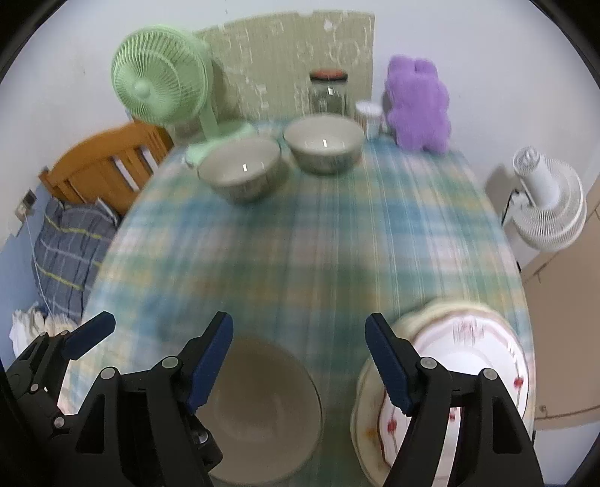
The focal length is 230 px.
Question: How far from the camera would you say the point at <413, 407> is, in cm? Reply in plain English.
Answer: 5.8 centimetres from the camera.

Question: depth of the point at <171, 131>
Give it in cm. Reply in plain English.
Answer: I'd estimate 53.2 centimetres.

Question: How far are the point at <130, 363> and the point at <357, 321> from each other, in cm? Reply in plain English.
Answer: Around 29.5 centimetres, point to point.

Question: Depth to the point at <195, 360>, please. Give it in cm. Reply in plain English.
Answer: Looks like 7.6 centimetres.

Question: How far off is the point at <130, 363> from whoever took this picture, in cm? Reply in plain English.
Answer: The depth is 22.2 centimetres.

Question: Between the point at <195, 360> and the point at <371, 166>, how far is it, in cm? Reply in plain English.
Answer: Best guess: 39.2 centimetres.

